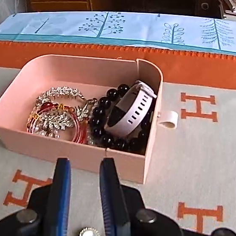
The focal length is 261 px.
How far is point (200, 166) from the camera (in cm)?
24.3
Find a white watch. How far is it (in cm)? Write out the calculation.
Position in the image: (132, 114)
Endpoints: (114, 137), (145, 84)
Size in the image = sqrt((145 - 114)^2 + (137 - 84)^2) = 61 px
Actual size ≈ 6.1 cm
Depth = focal length * actual size / size in the image = 261 * 6.1 / 61 = 26.1 cm
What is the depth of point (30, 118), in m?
0.319
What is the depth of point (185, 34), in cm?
41.8
